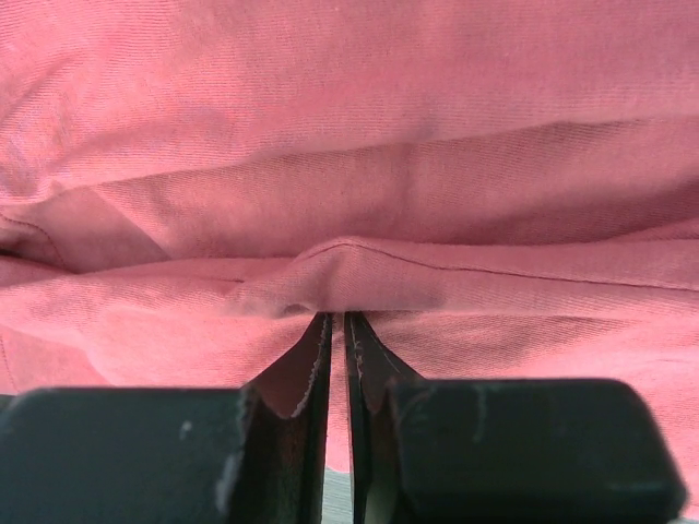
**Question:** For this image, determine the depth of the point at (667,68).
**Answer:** ~8.0 centimeters

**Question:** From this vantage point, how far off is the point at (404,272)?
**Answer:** ~11.2 centimeters

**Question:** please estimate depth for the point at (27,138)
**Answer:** ~12.4 centimeters

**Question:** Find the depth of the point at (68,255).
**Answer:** ~15.3 centimeters

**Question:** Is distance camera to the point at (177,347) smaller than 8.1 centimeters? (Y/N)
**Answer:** N

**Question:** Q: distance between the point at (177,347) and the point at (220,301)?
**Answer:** ~4.4 centimeters

